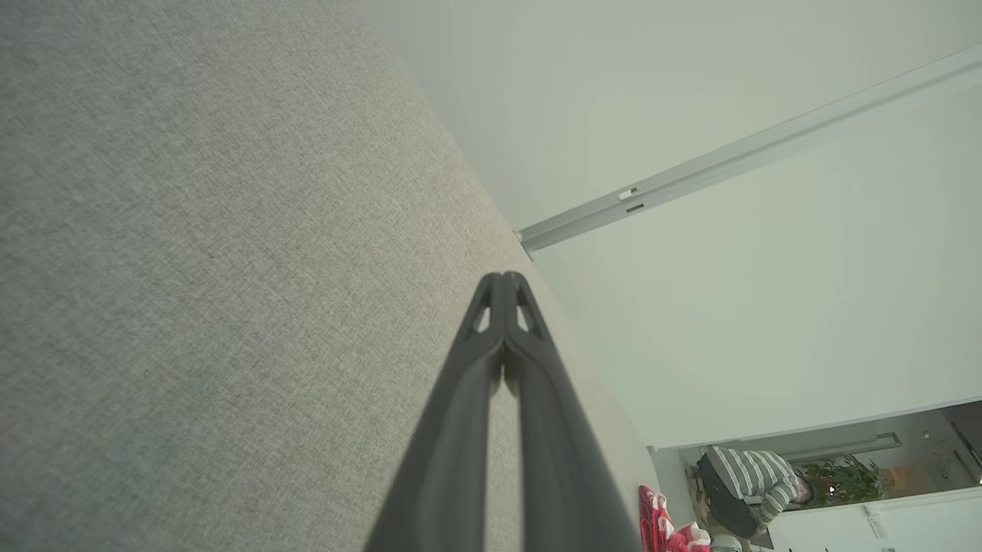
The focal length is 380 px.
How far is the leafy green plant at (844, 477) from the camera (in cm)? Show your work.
Real size ≈ 35.7 cm
Edge pixels: (841, 457), (848, 503)
Size in pixels = √((848 - 841)² + (503 - 457)²) = 47 px
Depth = focal length × real size / size in pixels = 380 × 35.7 / 47 = 288.6 cm
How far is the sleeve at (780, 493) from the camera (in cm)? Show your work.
Real size ≈ 33.7 cm
Edge pixels: (759, 516), (793, 481)
Size in pixels = √((793 - 759)² + (516 - 481)²) = 49 px
Depth = focal length × real size / size in pixels = 380 × 33.7 / 49 = 261.3 cm
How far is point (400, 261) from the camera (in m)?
0.237
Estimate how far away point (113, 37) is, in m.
0.138
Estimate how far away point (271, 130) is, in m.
0.187
